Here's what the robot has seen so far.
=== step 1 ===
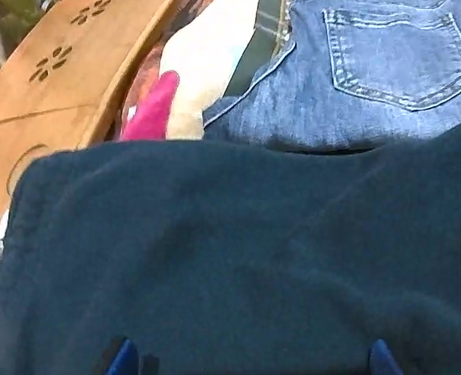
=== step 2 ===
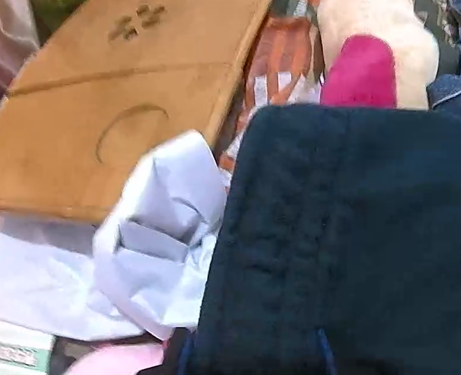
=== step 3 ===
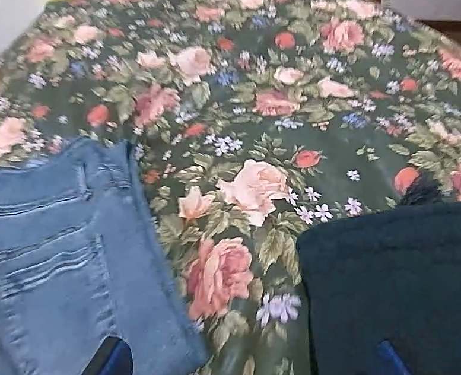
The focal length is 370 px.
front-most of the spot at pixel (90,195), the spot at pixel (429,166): The spot at pixel (429,166)
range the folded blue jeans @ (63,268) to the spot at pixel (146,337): 12.0 centimeters
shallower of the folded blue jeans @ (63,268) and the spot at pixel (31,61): The folded blue jeans @ (63,268)
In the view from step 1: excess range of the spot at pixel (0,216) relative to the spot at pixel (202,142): 14.8 centimeters
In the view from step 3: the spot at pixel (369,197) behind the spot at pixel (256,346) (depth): 7.6 centimeters
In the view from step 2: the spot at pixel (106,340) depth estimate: 28.6 centimeters
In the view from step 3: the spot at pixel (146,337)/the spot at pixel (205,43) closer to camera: The spot at pixel (146,337)
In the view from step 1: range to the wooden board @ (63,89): 41.8 centimeters
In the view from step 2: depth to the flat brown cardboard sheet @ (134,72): 34.8 centimeters
